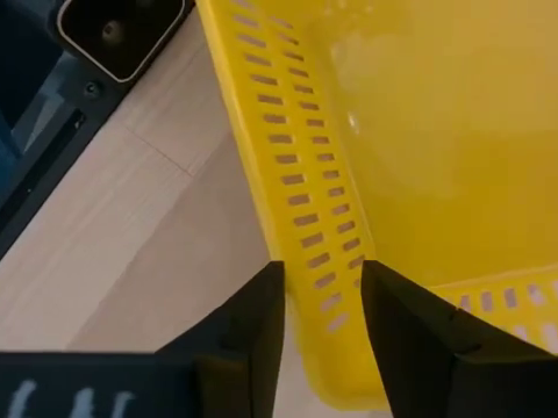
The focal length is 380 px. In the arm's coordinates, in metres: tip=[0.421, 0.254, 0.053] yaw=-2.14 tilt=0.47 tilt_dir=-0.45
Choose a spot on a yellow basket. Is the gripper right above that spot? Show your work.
Yellow basket: pixel (443, 120)
Where the gripper would land: (321, 275)
Gap right in the picture ~ 0.047 m
Gap up in the picture ~ 0.058 m
Picture right, in the arm's axes = (cos(yaw), sin(yaw)) = (cos(-2.14), sin(-2.14)) = (-0.539, -0.842)
Picture up, in the arm's axes = (-sin(yaw), cos(yaw)) = (0.842, -0.539)
Move = gap right * picture right + gap up * picture up = 0.047 * (-0.539, -0.842) + 0.058 * (0.842, -0.539) = (0.024, -0.071) m
Target = tip + move = (0.421, 0.254) + (0.024, -0.071) = (0.445, 0.183) m
Length of the move = sqrt(0.024**2 + (-0.071)**2) = 0.075 m
Lined up (within 0.02 m)? 0.075 >= 0.02, so no
